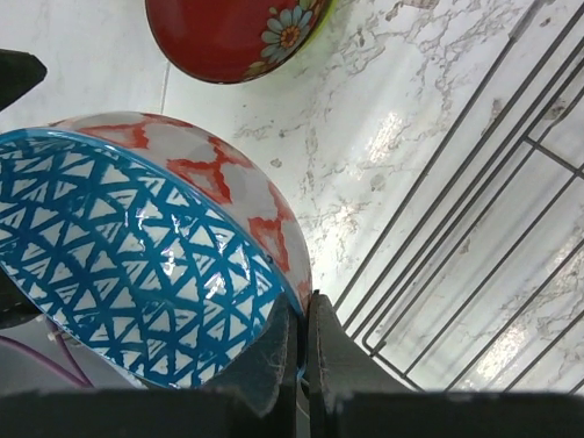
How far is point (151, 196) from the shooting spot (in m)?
0.177

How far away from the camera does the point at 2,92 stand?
229 millimetres

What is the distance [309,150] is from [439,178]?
11.0 centimetres

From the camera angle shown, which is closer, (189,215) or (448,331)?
(189,215)

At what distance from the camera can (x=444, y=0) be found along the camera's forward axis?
325 mm

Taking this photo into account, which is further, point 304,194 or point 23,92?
point 304,194

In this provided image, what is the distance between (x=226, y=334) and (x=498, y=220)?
0.229 metres

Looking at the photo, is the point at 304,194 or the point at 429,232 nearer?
the point at 429,232

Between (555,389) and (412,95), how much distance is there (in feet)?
0.792

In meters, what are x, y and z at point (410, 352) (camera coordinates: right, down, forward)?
(0.097, 0.109, 0.363)

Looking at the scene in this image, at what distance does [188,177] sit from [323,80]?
28.8 centimetres

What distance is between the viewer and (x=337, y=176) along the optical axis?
375 mm

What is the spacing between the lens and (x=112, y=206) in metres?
0.176

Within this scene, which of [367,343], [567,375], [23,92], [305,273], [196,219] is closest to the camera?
[305,273]

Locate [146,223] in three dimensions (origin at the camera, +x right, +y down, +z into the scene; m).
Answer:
(-0.058, 0.002, 0.184)

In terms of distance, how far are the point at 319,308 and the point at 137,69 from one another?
40.5 cm

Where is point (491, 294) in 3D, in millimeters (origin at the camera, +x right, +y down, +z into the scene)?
(149, 56, 330)

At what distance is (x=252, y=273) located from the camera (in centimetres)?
17.9

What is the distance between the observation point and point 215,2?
377 millimetres

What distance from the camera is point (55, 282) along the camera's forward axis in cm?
17.7

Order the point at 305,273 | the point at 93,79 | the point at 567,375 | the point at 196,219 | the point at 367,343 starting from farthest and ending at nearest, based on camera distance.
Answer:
the point at 93,79 > the point at 367,343 > the point at 567,375 > the point at 196,219 > the point at 305,273

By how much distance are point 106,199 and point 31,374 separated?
551mm

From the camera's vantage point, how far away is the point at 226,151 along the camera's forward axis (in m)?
0.129
